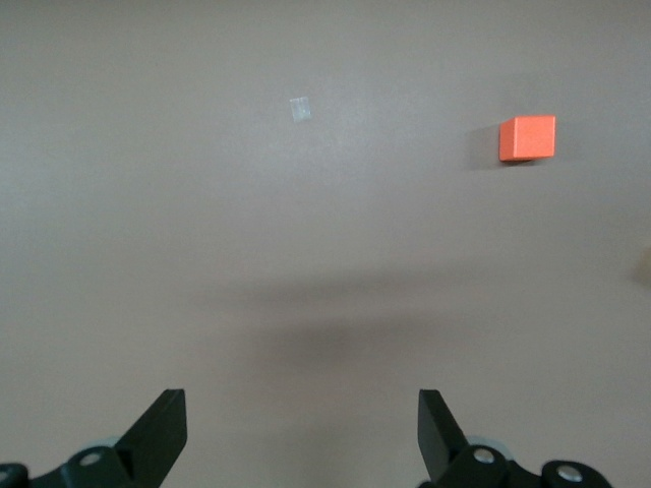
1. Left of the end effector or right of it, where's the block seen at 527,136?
right
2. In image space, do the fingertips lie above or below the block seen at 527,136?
below
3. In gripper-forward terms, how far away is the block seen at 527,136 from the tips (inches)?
13.0
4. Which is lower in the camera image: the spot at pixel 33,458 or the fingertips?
the spot at pixel 33,458
